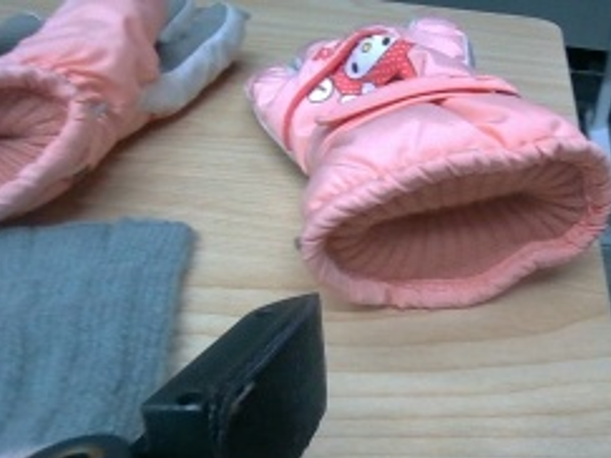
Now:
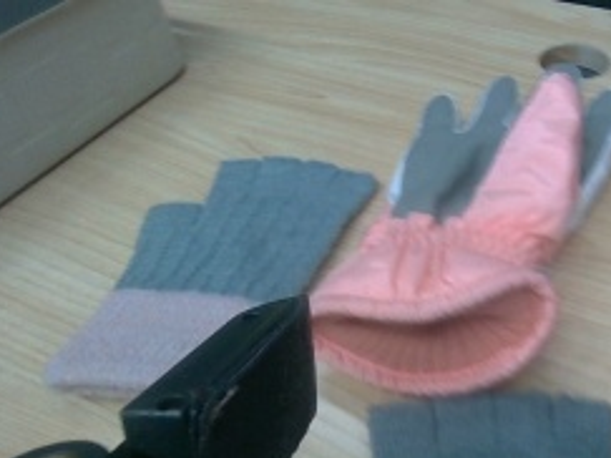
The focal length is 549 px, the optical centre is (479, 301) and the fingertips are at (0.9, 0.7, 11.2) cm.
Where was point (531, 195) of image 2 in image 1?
[79, 36]
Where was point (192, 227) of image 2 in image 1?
out of view
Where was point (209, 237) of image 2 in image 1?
out of view
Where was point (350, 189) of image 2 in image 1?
out of view
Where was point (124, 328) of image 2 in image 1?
out of view
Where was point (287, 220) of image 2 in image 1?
out of view
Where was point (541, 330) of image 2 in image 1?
[67, 131]
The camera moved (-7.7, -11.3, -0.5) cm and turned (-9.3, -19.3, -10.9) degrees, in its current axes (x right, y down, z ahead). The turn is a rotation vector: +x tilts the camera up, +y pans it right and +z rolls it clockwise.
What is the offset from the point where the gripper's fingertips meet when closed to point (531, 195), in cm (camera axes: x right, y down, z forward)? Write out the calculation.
Same point in image 1: (79, 36)
Lens distortion: small
With the camera's turn undone = (79, 36) rotated by (9.3, 19.3, 10.9) degrees = (347, -84)
Parallax in y = -84 - 195 = -279 px
Pixels from centre = -84 - 301 = -385 px
Depth = (focal length * move down - pixels from centre * move ahead) / parallax = (549 * (-11.3) - (-385) * (-0.5)) / (-279) = (-6203.7 - 192.5) / (-279) = -6396.2 / (-279) = 22.9 cm
Right of the camera = (x - centre x) * depth / focal length = (531 - 479) * 22.9 / 549 = 2.2 cm
Down from the camera = (y - centre y) * depth / focal length = (195 - 301) * 22.9 / 549 = -4.4 cm
From the fingertips = (right, down, depth) - fingertips = (2.2, -4.4, 22.9) - (0.9, 0.7, 11.2) = (1.3, -5.1, 11.7) cm
Would closing now pinch that exact spot? no
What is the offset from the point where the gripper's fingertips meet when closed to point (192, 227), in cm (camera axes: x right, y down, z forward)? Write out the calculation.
Same point in image 1: out of view, so can't triangulate
Depth ≈ 28.1 cm
Right of the camera = (x - centre x) * depth / focal length = (192 - 479) * 28.1 / 549 = -14.7 cm
Down from the camera = (y - centre y) * depth / focal length = (227 - 301) * 28.1 / 549 = -3.8 cm
From the fingertips = (right, down, depth) - fingertips = (-14.7, -3.8, 28.1) - (0.9, 0.7, 11.2) = (-15.6, -4.5, 16.9) cm
Would closing now pinch that exact spot? no
